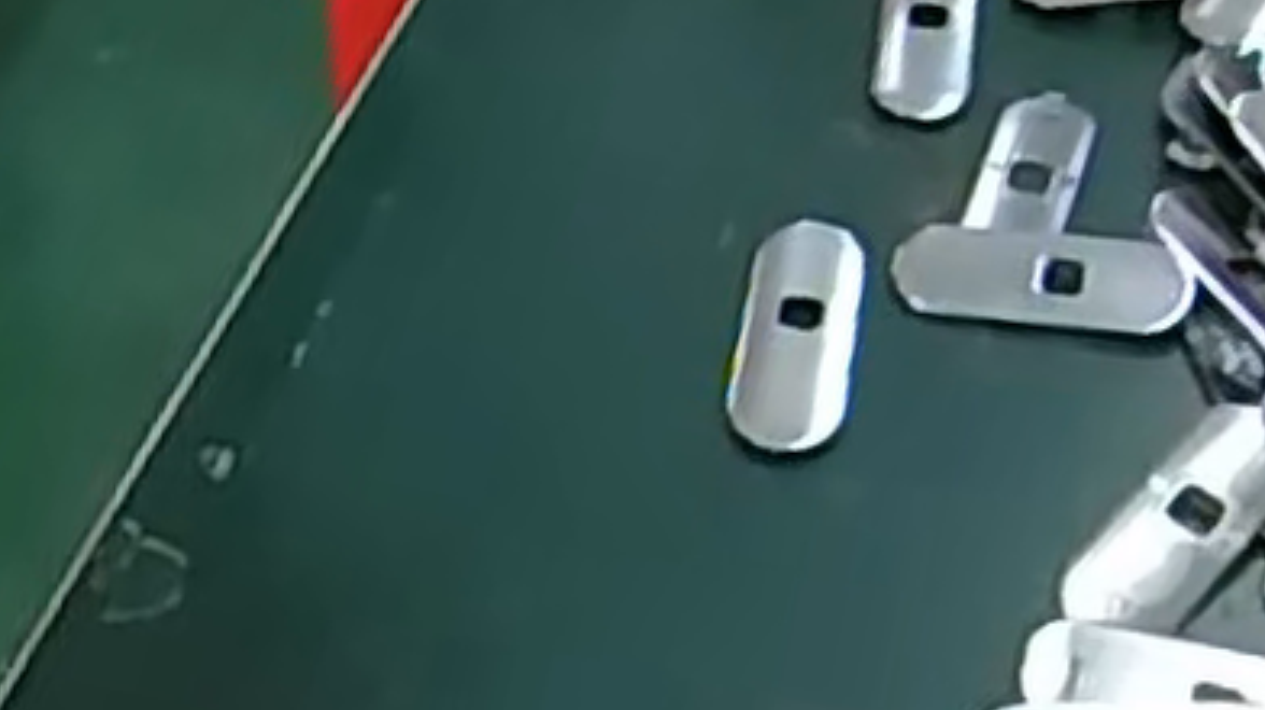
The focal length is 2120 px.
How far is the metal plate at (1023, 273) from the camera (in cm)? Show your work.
Opposite edges: (890, 264), (1193, 294)
True span ≈ 5.4 cm
Span in the image = √((1193 − 890)² + (294 − 264)²) = 304 px
Distance from the camera = focal length × true span / span in the image = 2120 × 5.4 / 304 = 37.7 cm
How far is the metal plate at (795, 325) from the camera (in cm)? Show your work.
Opposite edges: (812, 220), (778, 457)
True span ≈ 4.2 cm
Span in the image = √((812 − 778)² + (457 − 220)²) = 239 px
Distance from the camera = focal length × true span / span in the image = 2120 × 4.2 / 239 = 37.3 cm
